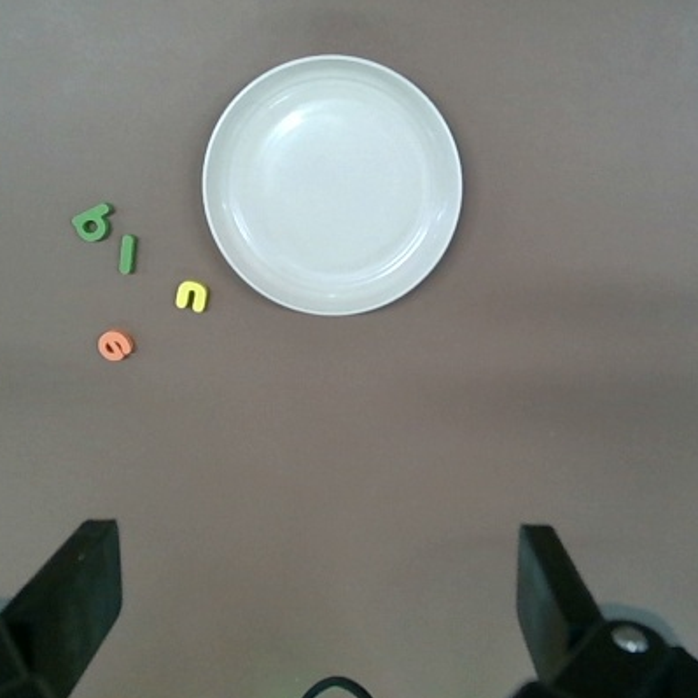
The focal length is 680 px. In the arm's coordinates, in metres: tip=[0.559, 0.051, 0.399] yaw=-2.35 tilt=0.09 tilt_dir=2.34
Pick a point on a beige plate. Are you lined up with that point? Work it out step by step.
Beige plate: at (331, 184)
Going straight down, the gripper lands at: (352, 265)
Error right in the picture ≈ -0.016 m
Error up in the picture ≈ 0.066 m
Picture right, in the arm's axes = (cos(yaw), sin(yaw)) = (cos(-2.35), sin(-2.35)) = (-0.703, -0.711)
Picture up, in the arm's axes = (-sin(yaw), cos(yaw)) = (0.711, -0.703)
Move = error right · picture right + error up · picture up = -0.016 · (-0.703, -0.711) + 0.066 · (0.711, -0.703) = (0.058, -0.035) m
New position = tip + move = (0.559, 0.051) + (0.058, -0.035) = (0.617, 0.016) m
Distance to move = √(0.058² + (-0.035)²) = 0.068 m
Lined up (within 0.02 m)? 0.068 ≥ 0.02, so no
